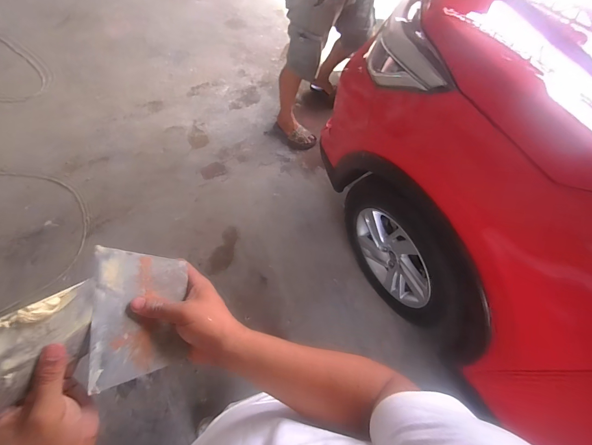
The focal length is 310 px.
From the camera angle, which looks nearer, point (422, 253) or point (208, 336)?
point (208, 336)

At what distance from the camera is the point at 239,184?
1.758 meters

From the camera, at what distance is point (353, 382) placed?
37.4 cm

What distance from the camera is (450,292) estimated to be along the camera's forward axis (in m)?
1.042

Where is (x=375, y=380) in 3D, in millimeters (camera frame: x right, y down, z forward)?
(99, 197, 391)

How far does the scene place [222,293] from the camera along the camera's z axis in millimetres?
1566

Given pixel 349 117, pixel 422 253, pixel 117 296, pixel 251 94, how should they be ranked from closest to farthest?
pixel 117 296, pixel 422 253, pixel 349 117, pixel 251 94

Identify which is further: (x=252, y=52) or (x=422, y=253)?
(x=252, y=52)

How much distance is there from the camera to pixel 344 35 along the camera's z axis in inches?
63.03

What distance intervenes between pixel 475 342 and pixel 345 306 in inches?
25.71

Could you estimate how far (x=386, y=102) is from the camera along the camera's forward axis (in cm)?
113.3

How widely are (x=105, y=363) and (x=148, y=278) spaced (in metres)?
0.095

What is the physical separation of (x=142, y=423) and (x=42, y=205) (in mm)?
1268

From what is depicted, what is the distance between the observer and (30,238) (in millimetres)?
1645

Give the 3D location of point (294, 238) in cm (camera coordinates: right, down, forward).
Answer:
(-1.1, 8.8, 166.7)

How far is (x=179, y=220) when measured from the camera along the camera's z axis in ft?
5.359

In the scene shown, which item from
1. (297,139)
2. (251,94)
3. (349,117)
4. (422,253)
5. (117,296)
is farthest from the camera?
(251,94)

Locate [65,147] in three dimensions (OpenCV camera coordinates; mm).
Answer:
(-1346, -438, 1829)

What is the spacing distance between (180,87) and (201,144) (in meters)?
0.499

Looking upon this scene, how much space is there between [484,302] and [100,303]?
2.945 feet

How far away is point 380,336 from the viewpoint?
61.51 inches

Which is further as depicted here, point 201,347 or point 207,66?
point 207,66

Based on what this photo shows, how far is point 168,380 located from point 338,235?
3.519ft
